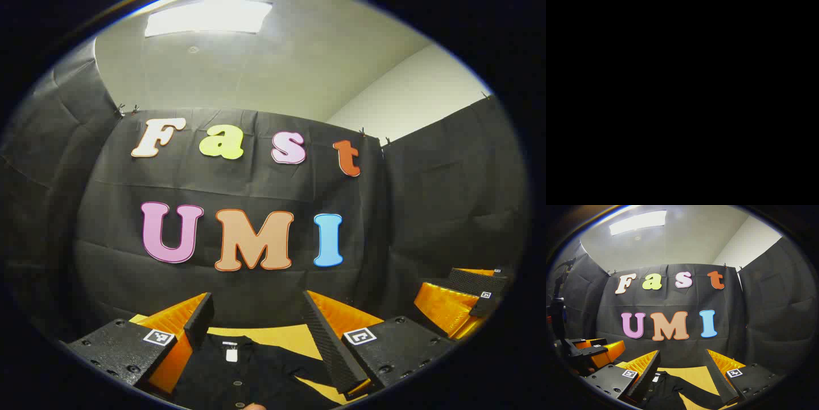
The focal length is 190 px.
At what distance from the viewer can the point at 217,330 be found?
0.567m

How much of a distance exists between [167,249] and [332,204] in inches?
30.71

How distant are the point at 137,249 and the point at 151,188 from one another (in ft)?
1.093

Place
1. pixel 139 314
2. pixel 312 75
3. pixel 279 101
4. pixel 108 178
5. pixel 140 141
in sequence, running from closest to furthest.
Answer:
pixel 139 314 → pixel 108 178 → pixel 140 141 → pixel 312 75 → pixel 279 101

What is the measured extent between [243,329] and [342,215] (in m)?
0.750

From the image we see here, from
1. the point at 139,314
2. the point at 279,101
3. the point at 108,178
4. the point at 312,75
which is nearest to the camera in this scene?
the point at 139,314

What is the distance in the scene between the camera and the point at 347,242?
0.783m

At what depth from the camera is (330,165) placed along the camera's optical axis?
2.864 feet

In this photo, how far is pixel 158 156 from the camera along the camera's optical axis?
0.759 m

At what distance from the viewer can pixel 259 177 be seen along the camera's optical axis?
0.821m

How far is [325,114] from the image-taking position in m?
2.113

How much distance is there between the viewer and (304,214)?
801 millimetres

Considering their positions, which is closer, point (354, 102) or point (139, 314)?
point (139, 314)

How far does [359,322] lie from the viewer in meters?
0.084

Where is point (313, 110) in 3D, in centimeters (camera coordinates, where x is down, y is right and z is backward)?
(-142.1, 56.8, -207.0)

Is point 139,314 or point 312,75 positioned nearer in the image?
point 139,314

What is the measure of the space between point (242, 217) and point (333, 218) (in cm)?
41.5

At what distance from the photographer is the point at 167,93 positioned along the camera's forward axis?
166.9 cm

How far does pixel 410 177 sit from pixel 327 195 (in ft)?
1.605

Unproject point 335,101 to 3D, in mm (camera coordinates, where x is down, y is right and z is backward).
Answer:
(-1476, 821, -1826)

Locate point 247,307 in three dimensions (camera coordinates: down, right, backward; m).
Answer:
(0.501, -0.097, -0.650)

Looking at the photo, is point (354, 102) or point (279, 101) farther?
point (279, 101)

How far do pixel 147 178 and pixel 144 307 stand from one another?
69.3 cm
